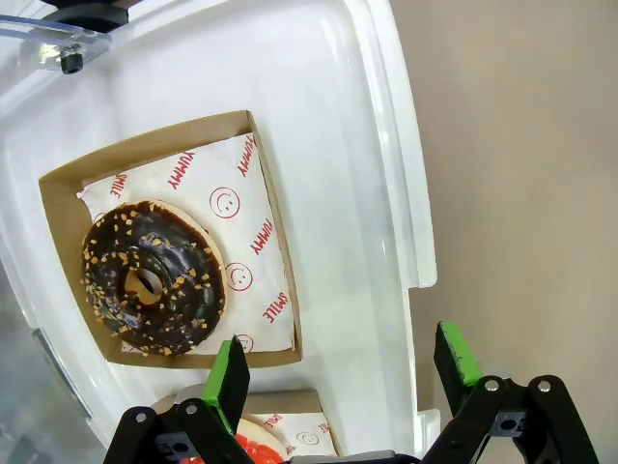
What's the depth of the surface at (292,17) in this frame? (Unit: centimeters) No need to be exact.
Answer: 15
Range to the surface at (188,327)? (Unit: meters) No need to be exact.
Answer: 0.18
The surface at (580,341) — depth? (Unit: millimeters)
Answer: 205
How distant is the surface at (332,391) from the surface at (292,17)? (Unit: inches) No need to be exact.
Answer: 9
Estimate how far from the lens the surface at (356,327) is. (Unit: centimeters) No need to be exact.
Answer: 20
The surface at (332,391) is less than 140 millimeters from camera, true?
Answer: No
